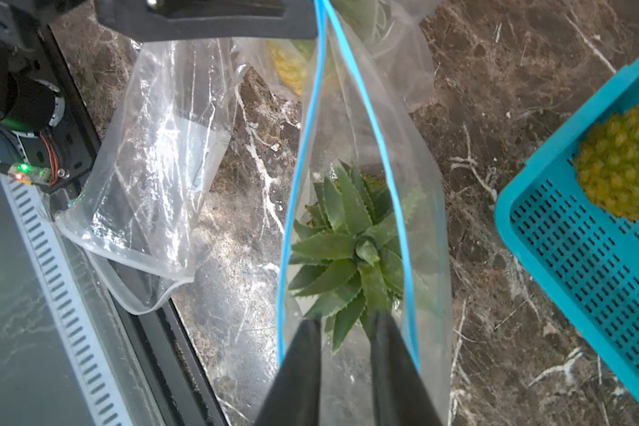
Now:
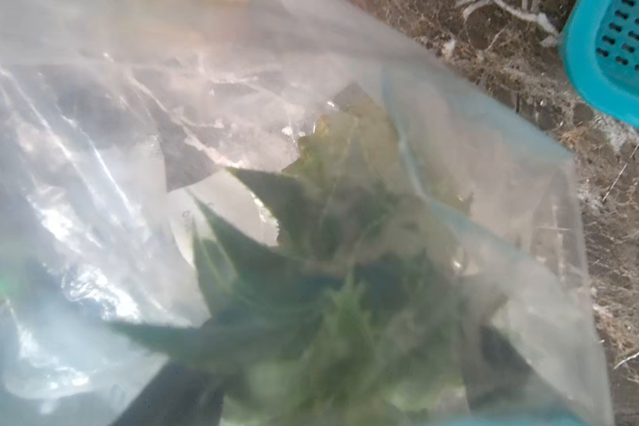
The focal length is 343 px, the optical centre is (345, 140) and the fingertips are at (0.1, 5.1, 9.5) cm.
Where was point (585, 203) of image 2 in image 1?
[483, 324]
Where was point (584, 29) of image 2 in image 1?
[507, 196]
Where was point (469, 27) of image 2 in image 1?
[452, 175]
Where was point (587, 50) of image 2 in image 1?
[505, 207]
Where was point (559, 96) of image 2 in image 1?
[489, 243]
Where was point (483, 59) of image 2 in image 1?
[453, 197]
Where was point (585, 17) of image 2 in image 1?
[509, 190]
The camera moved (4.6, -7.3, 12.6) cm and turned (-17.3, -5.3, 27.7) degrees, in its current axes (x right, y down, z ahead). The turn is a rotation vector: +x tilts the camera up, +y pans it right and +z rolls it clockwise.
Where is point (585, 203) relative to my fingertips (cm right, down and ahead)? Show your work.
Match in image 1: (483, 324)
Lens distortion: small, but non-square pixels can throw off triangulation
Depth by eye ≈ 28.0 cm
Right of the camera ≈ 19.6 cm
Down from the camera ≈ 4.8 cm
From the fingertips = (right, down, depth) - fingertips = (19.6, 4.8, 28.0) - (0.1, 5.1, 9.5) = (19.5, -0.3, 18.5) cm
Is that point where the fingertips would close? no
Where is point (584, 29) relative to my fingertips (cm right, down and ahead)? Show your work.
Match in image 1: (507, 196)
Lens distortion: small, but non-square pixels can throw off triangulation
Depth by eye ≈ 16.5 cm
Right of the camera ≈ 11.5 cm
Down from the camera ≈ -4.9 cm
From the fingertips = (right, down, depth) - fingertips = (11.5, -4.9, 16.5) - (0.1, 5.1, 9.5) = (11.4, -10.0, 7.0) cm
Is that point where the fingertips would close? no
